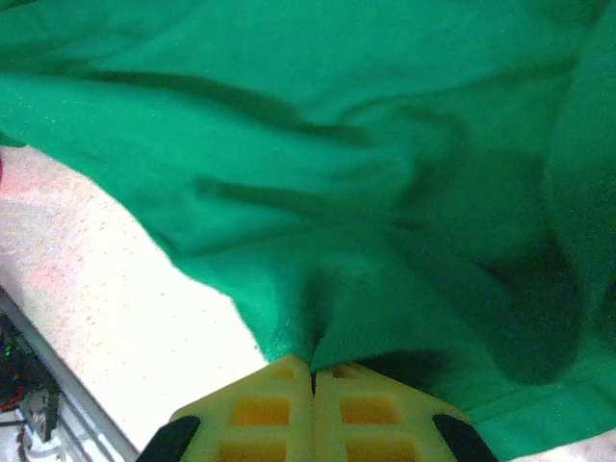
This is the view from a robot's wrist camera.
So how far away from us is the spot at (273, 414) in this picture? Maybe 2.8 in.
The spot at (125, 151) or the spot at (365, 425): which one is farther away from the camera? the spot at (125, 151)
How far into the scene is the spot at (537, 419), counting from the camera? Maybe 4.7 in.
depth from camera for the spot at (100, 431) Depth: 13.1 in.
